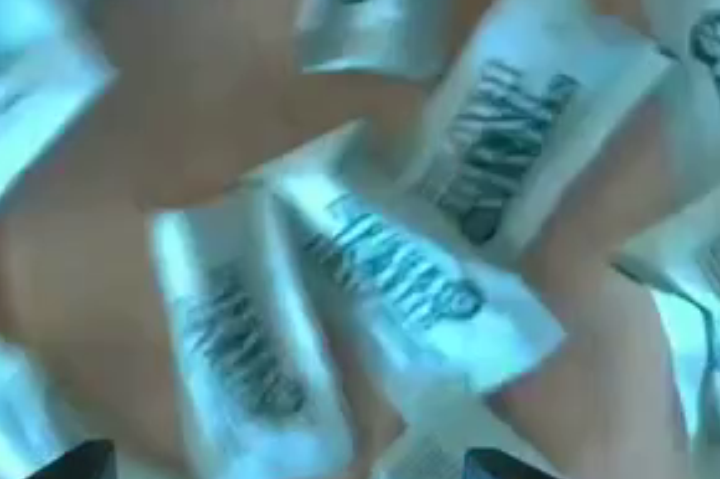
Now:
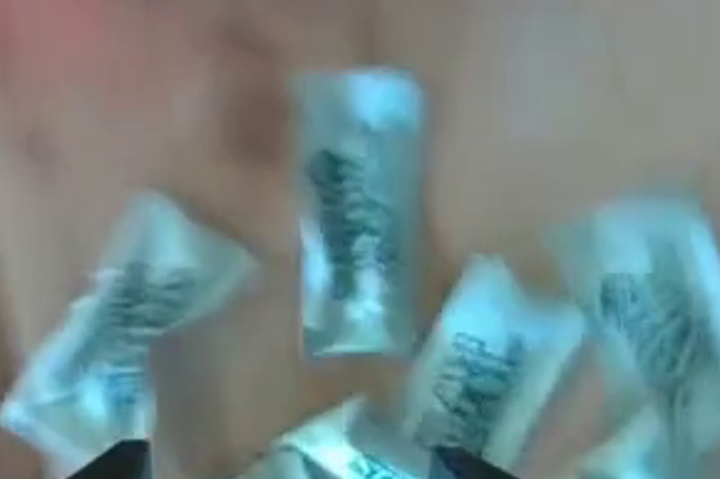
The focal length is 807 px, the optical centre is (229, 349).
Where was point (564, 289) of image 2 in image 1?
[645, 19]
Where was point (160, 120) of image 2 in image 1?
out of view
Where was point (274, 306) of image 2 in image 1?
[265, 0]
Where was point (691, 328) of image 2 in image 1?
out of view
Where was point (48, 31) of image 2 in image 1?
out of view
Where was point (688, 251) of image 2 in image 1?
out of view
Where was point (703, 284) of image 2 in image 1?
out of view
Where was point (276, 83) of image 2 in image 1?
out of view
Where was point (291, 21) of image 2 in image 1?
out of view
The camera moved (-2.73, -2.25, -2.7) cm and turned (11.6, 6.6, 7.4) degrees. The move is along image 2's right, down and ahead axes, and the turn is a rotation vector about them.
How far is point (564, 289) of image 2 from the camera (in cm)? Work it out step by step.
Same point in image 1: (645, 19)
Lens distortion: small
Corrected for the turn = (645, 19) rotated by (-11.6, -6.6, -7.4) degrees = (482, 169)
Shift in y = 169 − 289 = -120 px
Pixels from centre = 169 − 349 = -180 px
Depth = (focal length × move down − pixels from centre × move ahead) / shift = (807 × (-2.25) − (-180) × (-2.7)) / (-120) = (-1815.75 − 486) / (-120) = -2301.75 / (-120) = 19.2 cm
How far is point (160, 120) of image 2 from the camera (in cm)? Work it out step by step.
Same point in image 1: out of view, so can't triangulate
Depth by eye ≈ 17.9 cm
